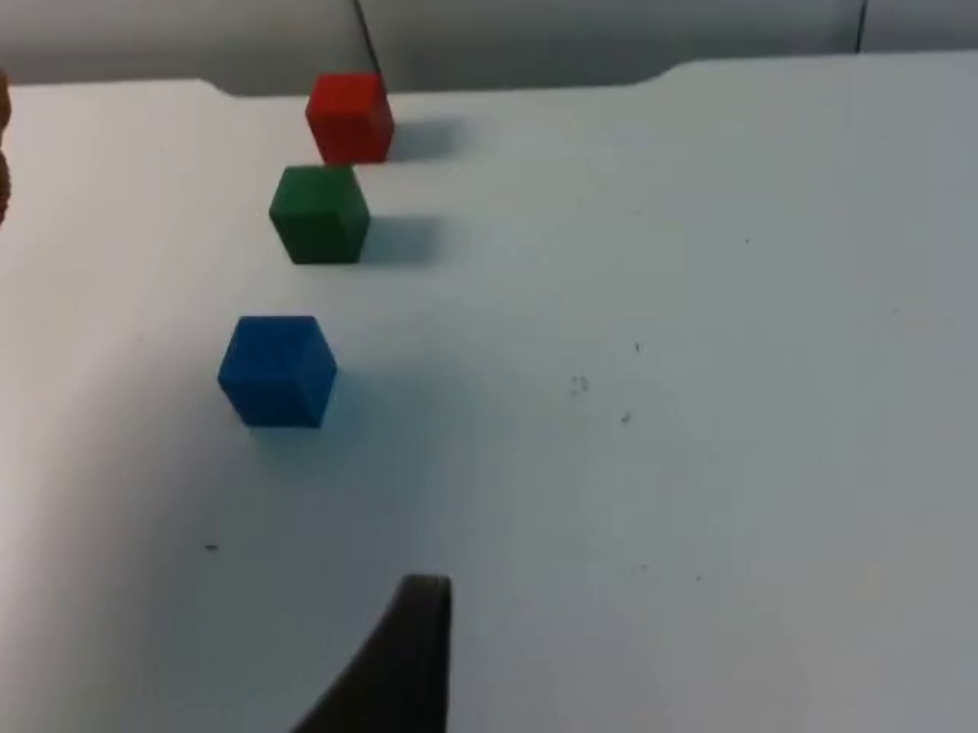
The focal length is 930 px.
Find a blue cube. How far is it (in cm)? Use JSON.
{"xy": [275, 370], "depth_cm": 54.3}
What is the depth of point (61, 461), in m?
0.59
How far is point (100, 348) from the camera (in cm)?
64.9
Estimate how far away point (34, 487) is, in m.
0.58
